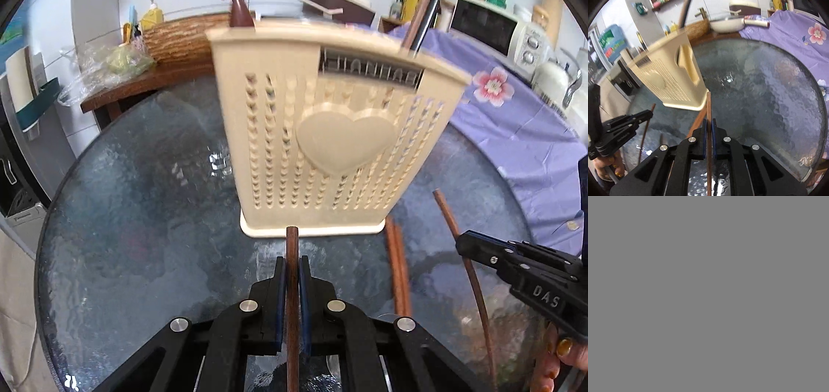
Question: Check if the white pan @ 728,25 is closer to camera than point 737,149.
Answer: no

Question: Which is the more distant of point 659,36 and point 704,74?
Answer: point 659,36

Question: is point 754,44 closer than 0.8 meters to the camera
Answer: yes

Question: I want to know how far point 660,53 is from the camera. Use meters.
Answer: 0.098 meters

